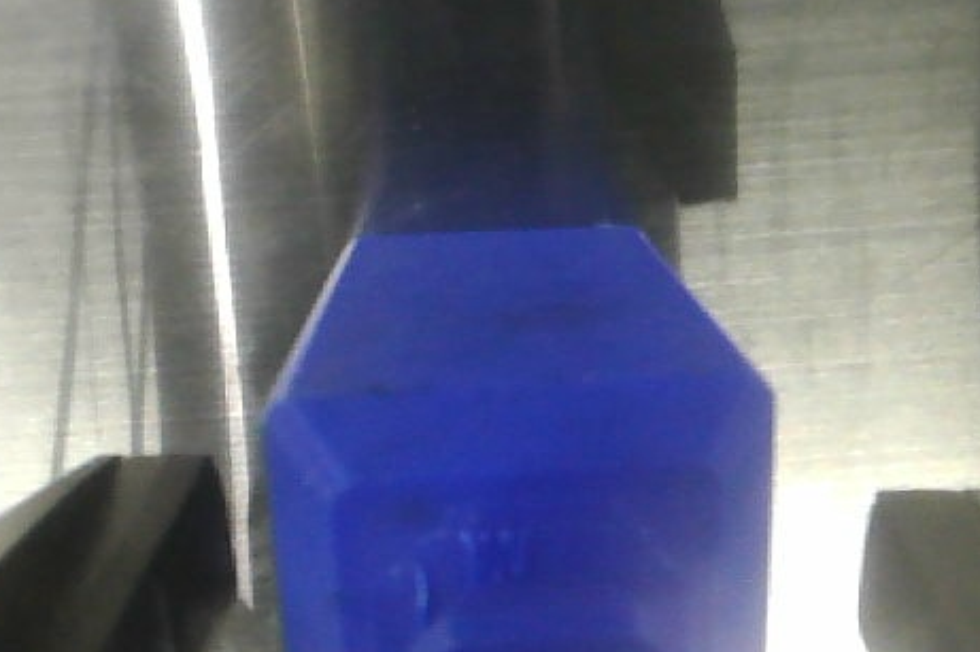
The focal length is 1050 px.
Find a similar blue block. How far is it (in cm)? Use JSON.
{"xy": [517, 432], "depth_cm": 8.6}
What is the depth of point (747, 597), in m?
0.093
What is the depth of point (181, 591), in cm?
10.1
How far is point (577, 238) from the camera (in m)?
0.142
